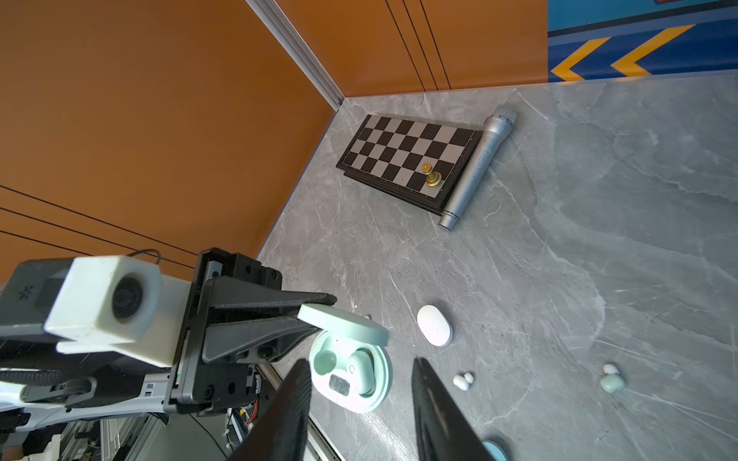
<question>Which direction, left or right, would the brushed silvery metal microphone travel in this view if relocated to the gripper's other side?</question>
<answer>Left</answer>
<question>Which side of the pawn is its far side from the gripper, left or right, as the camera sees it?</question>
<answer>Right</answer>
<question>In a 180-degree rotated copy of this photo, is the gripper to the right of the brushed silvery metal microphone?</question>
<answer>Yes</answer>
